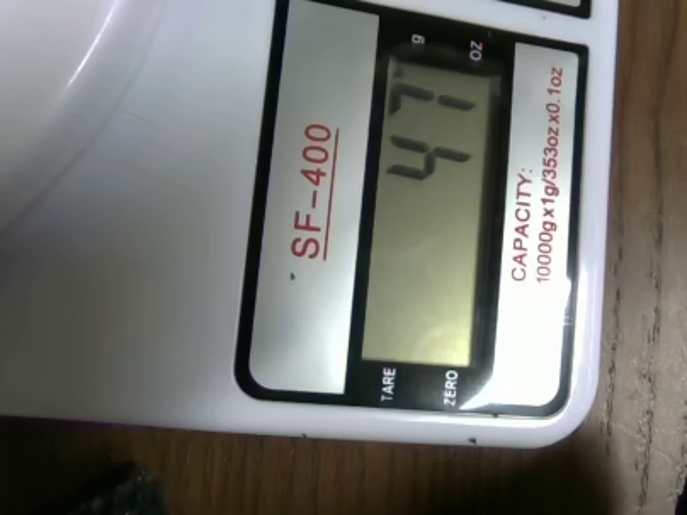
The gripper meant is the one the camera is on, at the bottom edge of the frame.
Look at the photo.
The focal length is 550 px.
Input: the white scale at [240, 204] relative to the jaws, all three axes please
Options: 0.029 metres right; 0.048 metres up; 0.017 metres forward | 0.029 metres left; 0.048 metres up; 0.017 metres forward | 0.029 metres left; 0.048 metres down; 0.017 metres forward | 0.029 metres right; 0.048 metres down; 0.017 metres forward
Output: 0.029 metres left; 0.048 metres up; 0.017 metres forward
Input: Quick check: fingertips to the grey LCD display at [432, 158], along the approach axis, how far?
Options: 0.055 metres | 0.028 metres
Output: 0.028 metres
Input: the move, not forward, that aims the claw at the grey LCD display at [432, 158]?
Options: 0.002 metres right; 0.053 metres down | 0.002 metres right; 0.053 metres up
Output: 0.002 metres right; 0.053 metres up
